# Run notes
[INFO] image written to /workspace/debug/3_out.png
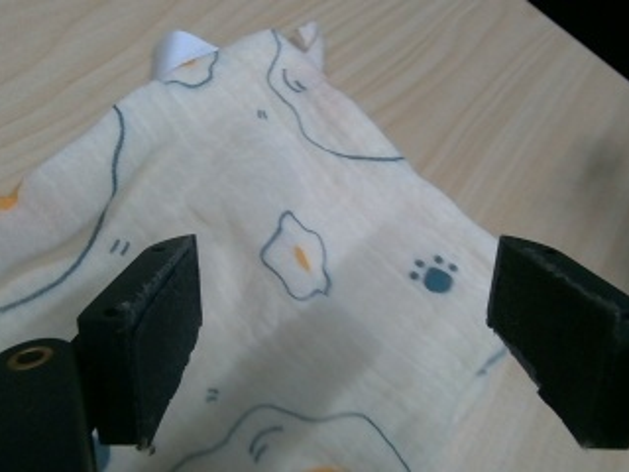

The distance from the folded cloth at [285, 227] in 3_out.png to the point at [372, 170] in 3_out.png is 4.1 centimeters.
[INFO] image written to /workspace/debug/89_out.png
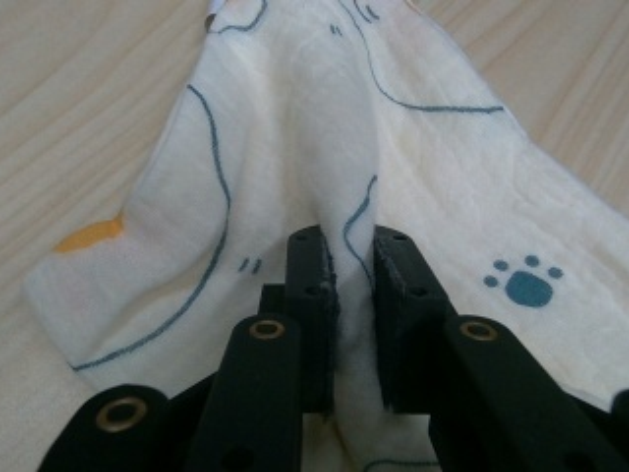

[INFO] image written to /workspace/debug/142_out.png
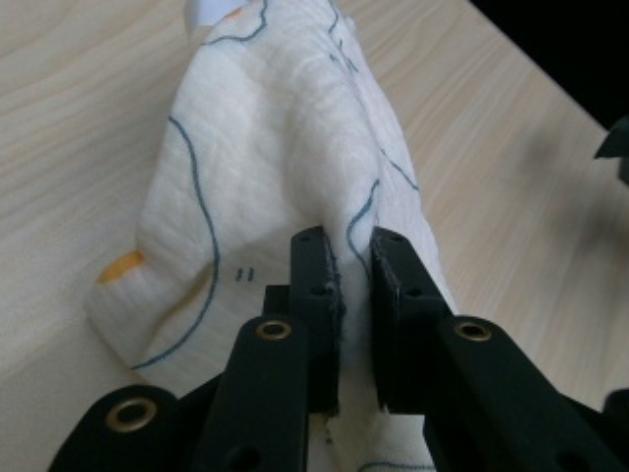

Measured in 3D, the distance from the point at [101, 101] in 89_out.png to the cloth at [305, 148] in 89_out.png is 7.4 centimeters.
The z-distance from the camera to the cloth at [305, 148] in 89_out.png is 10.7 centimeters.
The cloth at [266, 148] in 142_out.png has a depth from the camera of 10.5 centimeters.
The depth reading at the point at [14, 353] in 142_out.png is 12.0 centimeters.
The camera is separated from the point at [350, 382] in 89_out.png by 8.8 centimeters.
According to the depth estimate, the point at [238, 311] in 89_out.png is 9.7 centimeters from the camera.
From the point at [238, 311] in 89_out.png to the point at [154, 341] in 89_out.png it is 1.9 centimeters.
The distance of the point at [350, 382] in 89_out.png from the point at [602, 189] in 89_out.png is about 10.2 centimeters.
